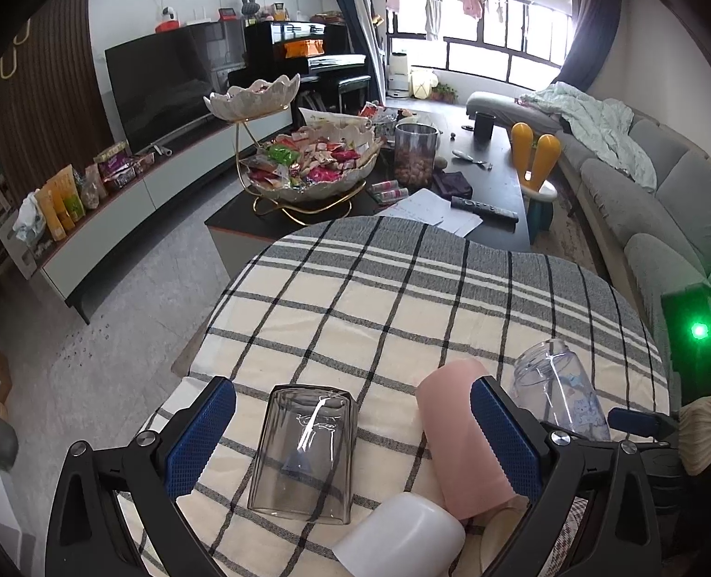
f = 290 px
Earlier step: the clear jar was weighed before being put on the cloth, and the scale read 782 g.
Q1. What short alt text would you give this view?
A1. Robot grippers over cups in a living room

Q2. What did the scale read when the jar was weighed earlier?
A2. 782 g

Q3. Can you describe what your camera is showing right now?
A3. Two gripper arms with blue textured pads reach over a checked cloth holding several cups and a clear jar, with a living room of sofas, a TV and a candy-laden coffee table behind.

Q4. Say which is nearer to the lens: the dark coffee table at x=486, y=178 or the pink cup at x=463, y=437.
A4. The pink cup

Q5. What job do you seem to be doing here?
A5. I seem to be handling or sorting the cups on the checked cloth, though nothing is clearly gripped yet.

